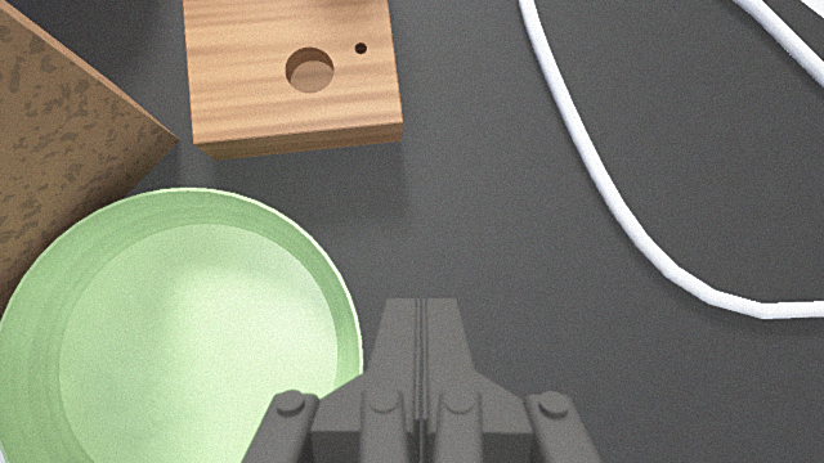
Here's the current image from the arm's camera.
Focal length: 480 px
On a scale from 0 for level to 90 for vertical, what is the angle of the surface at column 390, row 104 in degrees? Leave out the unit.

0

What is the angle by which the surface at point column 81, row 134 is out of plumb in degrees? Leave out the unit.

0

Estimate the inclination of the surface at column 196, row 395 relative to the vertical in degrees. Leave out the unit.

90

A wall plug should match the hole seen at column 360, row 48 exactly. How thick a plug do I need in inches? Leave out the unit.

0.2

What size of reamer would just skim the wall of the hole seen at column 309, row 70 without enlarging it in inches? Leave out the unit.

0.8

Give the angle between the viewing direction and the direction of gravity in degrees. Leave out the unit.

8

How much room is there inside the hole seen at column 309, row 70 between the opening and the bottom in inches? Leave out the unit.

0.5

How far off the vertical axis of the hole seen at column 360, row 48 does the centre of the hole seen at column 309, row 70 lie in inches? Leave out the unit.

0.9

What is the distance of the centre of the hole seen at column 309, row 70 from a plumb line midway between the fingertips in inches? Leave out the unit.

4.1

